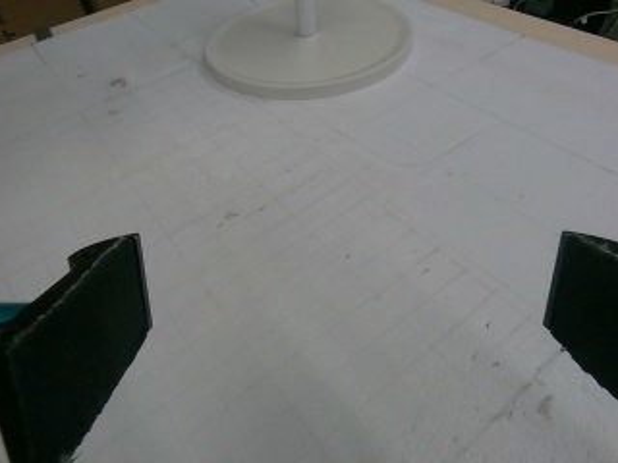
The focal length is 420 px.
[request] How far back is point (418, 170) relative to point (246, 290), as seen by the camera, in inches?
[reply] about 2.2 inches
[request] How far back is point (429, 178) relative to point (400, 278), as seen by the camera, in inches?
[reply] about 2.0 inches
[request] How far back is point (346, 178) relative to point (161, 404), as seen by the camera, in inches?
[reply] about 3.7 inches
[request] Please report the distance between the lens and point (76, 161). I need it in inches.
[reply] about 13.0 inches
